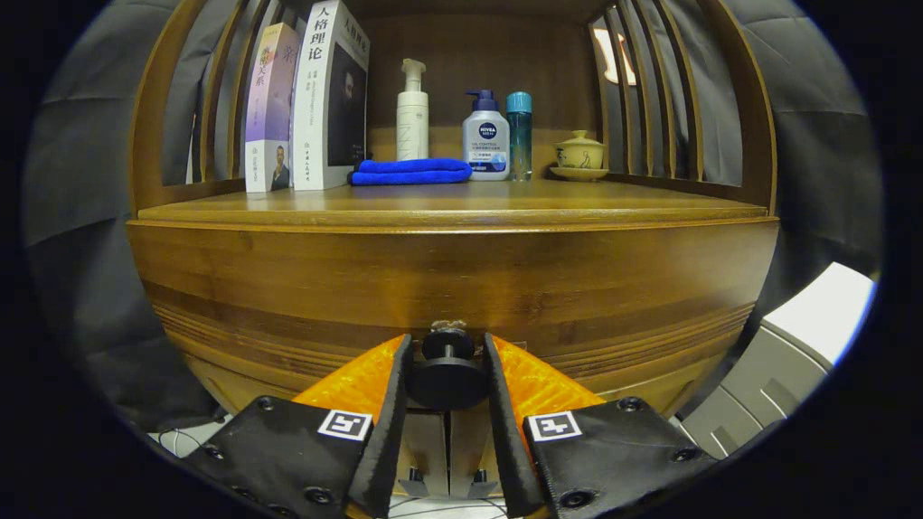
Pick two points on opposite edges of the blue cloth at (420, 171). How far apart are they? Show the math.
True span ≈ 13.5 cm
Edges: (352, 173), (471, 170)
Span in the image = √((471 − 352)² + (173 − 170)²) = 119 px
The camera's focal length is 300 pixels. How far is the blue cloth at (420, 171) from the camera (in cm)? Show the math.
Depth = focal length × true span ÷ span in the image = 300 × 13.5 ÷ 119 = 34.0 cm
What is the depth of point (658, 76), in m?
0.27
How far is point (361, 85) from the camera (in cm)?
37.1
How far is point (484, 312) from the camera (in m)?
0.15
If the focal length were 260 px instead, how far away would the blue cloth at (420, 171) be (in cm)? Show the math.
Depth = focal length × true span ÷ span in the image = 260 × 13.5 ÷ 119 = 29.5 cm
